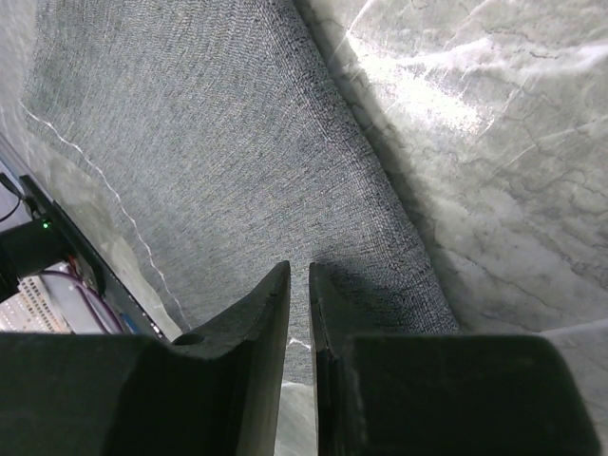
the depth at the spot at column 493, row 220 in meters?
0.104
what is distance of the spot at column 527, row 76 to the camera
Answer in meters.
0.085
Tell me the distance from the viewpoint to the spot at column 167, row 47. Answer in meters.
0.165
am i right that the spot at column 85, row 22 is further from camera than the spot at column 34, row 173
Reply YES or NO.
NO.
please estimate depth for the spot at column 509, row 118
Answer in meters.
0.091
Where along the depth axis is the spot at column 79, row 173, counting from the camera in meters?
0.344
